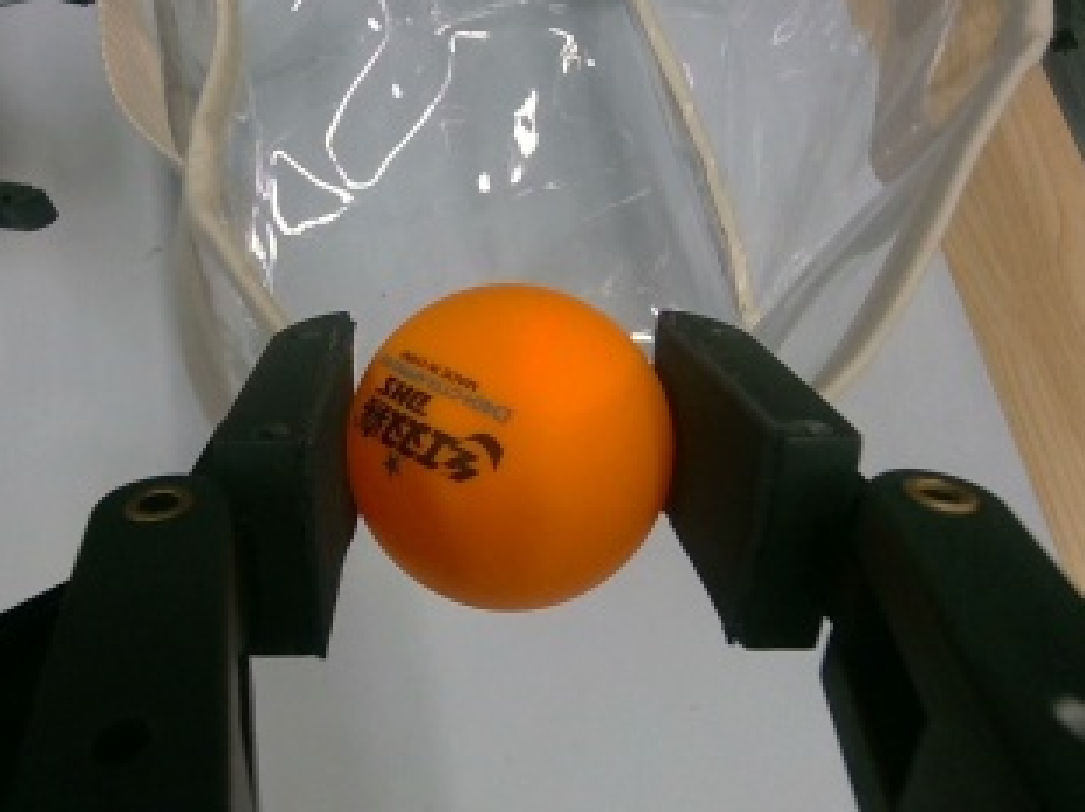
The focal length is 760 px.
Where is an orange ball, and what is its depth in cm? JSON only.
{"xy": [509, 432], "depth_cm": 8.8}
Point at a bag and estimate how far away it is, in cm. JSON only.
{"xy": [656, 141], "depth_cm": 36.7}
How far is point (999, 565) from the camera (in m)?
0.062
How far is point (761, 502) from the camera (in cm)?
7.8
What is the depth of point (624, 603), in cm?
32.2
